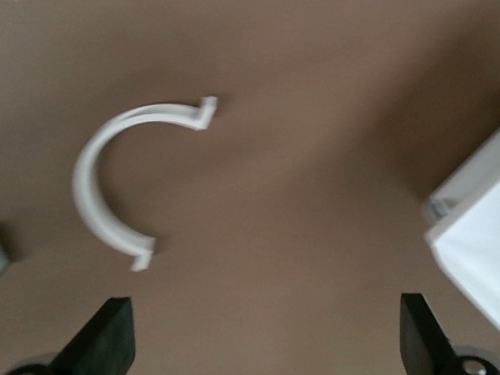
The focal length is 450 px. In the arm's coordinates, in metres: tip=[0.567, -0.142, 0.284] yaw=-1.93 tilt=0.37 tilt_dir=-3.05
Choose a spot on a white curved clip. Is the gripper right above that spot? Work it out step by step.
White curved clip: at (99, 218)
Spot straight below the gripper: (234, 77)
Offset right in the image ≈ -0.143 m
Offset up in the image ≈ -0.128 m
Image right, in the arm's axes = (cos(yaw), sin(yaw)) = (cos(-1.93), sin(-1.93)) = (-0.352, -0.936)
Image up, in the arm's axes = (-sin(yaw), cos(yaw)) = (0.936, -0.352)
Move = offset right * image right + offset up * image up = -0.143 * (-0.352, -0.936) + (-0.128) * (0.936, -0.352) = (-0.069, 0.179) m
New position = tip + move = (0.567, -0.142) + (-0.069, 0.179) = (0.498, 0.037) m
Distance to move = sqrt((-0.069)^2 + 0.179^2) = 0.192 m
Lined up (within 0.02 m)? 0.192 >= 0.02, so no
